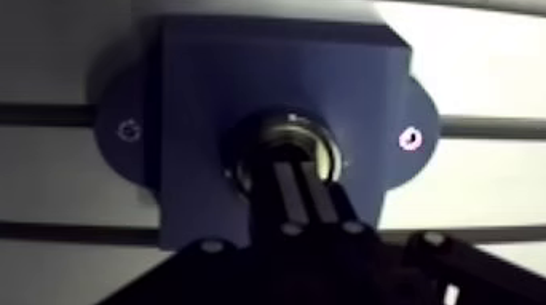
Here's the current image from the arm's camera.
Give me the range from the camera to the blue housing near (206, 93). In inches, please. 7.0 in
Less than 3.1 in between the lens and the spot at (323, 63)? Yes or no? no
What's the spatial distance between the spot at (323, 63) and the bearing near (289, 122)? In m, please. 0.020 m
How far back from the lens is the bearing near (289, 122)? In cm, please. 18.1 cm
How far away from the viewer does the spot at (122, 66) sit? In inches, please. 7.7 in
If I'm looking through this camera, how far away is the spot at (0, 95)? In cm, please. 19.3 cm
